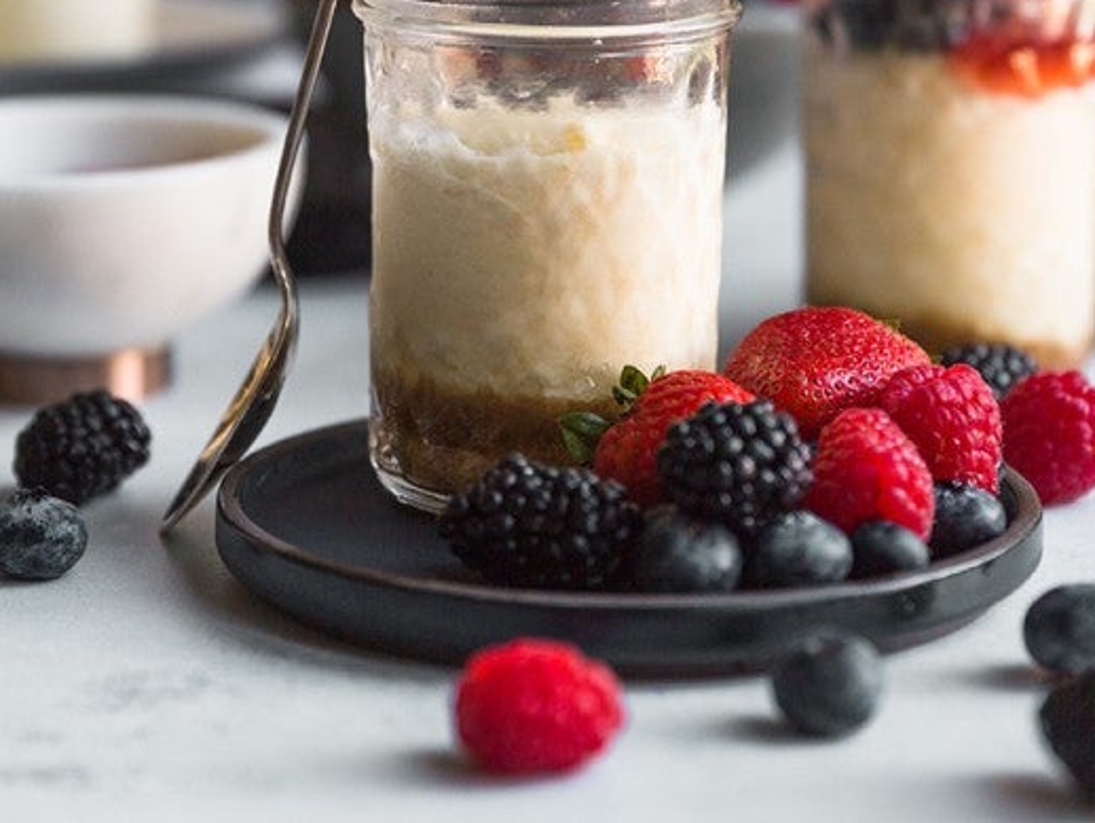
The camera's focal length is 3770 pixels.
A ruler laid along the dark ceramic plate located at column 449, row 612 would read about 5.4in.
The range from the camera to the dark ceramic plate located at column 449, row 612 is 25.4in.
